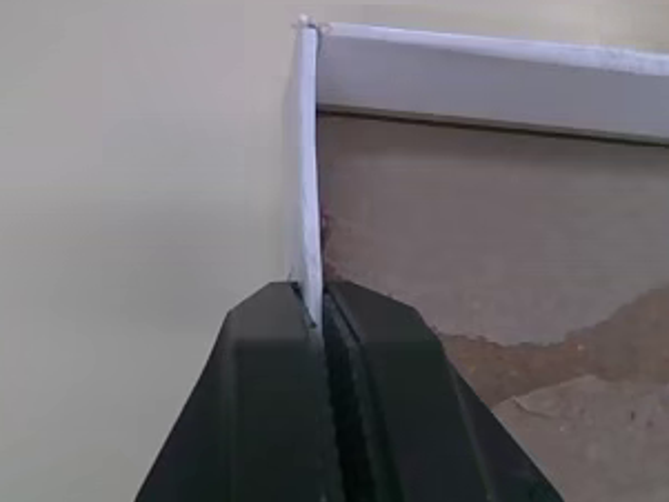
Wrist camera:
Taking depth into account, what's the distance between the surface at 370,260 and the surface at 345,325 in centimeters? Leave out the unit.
3.2
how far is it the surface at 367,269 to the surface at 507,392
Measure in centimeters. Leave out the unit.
2.3
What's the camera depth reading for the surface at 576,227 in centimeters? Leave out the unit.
12.5
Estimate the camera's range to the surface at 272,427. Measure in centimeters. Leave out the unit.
6.6
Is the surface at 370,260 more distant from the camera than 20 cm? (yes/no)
No.
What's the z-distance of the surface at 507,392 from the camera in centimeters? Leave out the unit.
11.4
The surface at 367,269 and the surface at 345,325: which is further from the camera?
surface at 367,269
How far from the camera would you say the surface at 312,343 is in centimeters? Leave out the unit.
7.9
